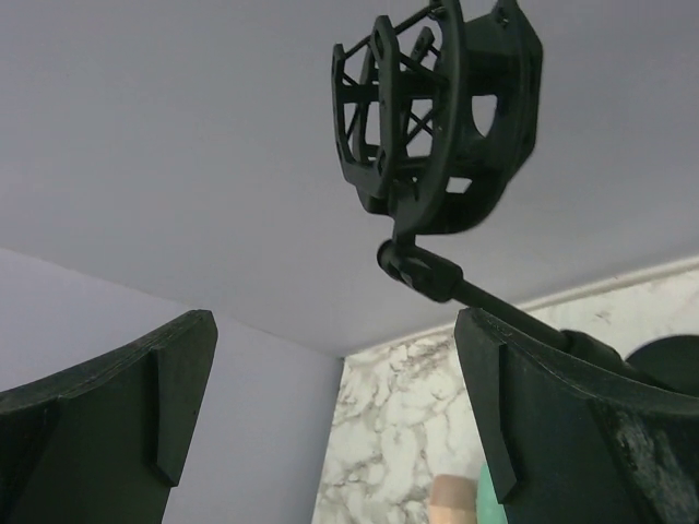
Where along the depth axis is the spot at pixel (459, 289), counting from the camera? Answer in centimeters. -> About 20.3cm.
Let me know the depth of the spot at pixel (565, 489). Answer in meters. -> About 0.076m.
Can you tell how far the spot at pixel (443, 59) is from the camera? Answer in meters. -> About 0.134m.
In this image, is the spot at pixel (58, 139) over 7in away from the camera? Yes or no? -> Yes.
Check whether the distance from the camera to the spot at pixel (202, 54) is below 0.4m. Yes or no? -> Yes.
